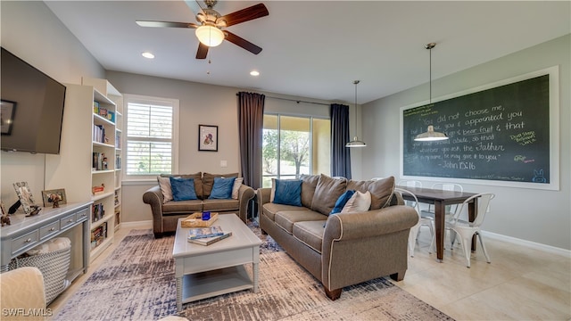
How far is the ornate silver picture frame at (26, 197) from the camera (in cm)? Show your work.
Edges: (19, 181), (31, 212)
Physical size ≈ 27.7 cm
Apparent size = √((31 - 19)² + (212 - 181)²) = 33 px
Focal length ≈ 230 px
Distance from the camera = focal length × physical size / apparent size = 230 × 27.7 / 33 = 193.1 cm
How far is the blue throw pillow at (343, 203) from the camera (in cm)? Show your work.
Edges: (350, 189), (332, 214)
Physical size ≈ 30.1 cm
Apparent size = √((350 - 332)² + (214 - 189)²) = 31 px
Distance from the camera = focal length × physical size / apparent size = 230 × 30.1 / 31 = 223.3 cm
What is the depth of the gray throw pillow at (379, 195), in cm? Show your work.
Edges: (381, 178), (381, 208)
Physical size ≈ 29.2 cm
Apparent size = 208 - 178 = 30 px
Distance from the camera = focal length × physical size / apparent size = 230 × 29.2 / 30 = 223.9 cm
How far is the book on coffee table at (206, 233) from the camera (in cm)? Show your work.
Edges: (188, 235), (223, 232)
Physical size ≈ 34.0 cm
Apparent size = √((223 - 188)² + (235 - 232)²) = 35 px
Distance from the camera = focal length × physical size / apparent size = 230 × 34.0 / 35 = 223.4 cm
